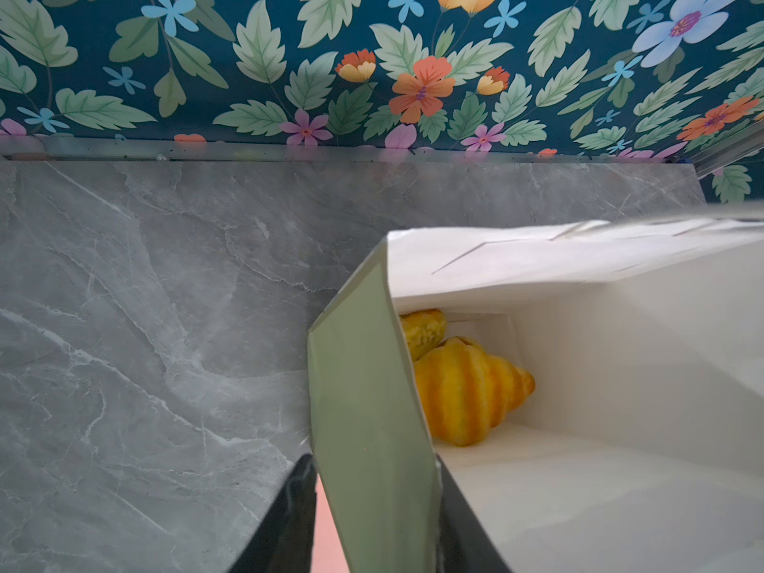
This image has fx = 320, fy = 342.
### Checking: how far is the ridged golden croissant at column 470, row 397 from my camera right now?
Around 9.8 in

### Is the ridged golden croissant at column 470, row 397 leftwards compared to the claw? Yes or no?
No

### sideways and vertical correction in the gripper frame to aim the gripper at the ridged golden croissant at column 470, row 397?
Right: 3.1 in, then down: 3.7 in

